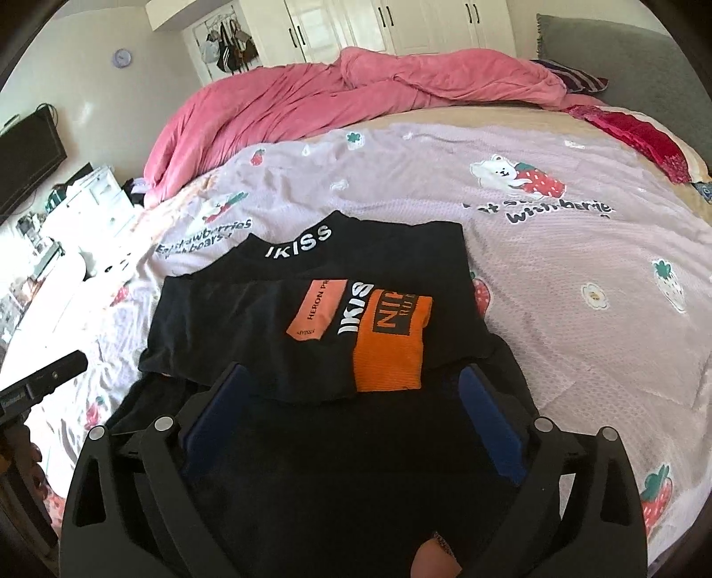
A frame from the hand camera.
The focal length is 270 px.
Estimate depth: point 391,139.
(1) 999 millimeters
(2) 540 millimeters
2
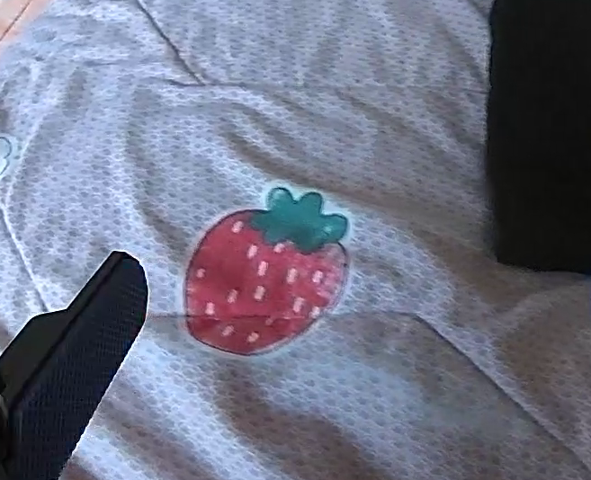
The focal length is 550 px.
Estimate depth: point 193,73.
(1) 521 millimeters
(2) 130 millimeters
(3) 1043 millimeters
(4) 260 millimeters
4
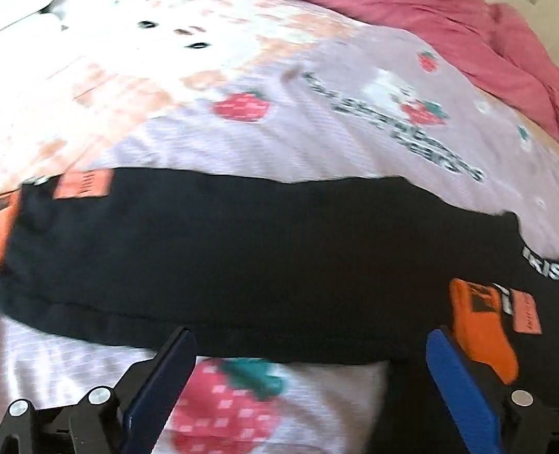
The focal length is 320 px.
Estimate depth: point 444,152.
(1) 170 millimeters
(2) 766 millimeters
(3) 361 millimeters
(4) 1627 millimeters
3
